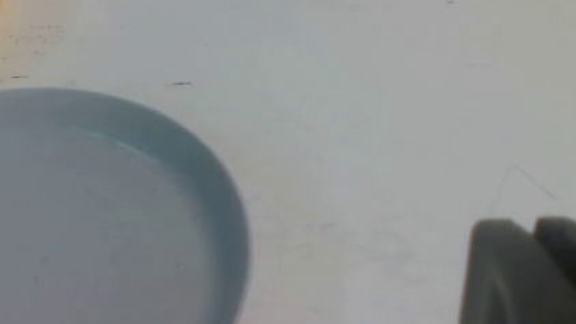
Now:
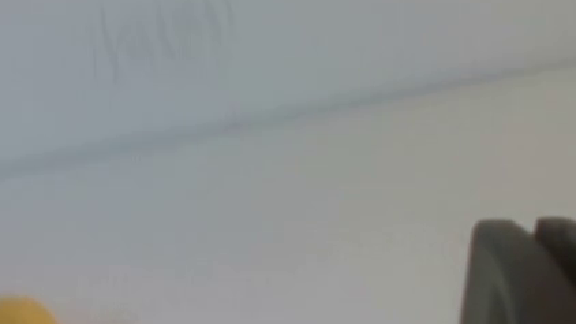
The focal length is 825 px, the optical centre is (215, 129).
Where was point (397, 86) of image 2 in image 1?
out of view
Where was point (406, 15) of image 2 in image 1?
out of view
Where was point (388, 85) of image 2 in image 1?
out of view
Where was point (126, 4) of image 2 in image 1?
out of view
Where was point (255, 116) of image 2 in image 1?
out of view
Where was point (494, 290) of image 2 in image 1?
on the gripper
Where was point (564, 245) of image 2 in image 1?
on the gripper
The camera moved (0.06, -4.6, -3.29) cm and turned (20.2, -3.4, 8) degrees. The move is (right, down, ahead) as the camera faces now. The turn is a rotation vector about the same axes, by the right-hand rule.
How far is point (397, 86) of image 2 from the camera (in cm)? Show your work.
In image 1: out of view, so can't triangulate
Depth by eye ≈ 69.1 cm
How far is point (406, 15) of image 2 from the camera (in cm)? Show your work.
In image 1: out of view, so can't triangulate
Depth by eye ≈ 66.2 cm
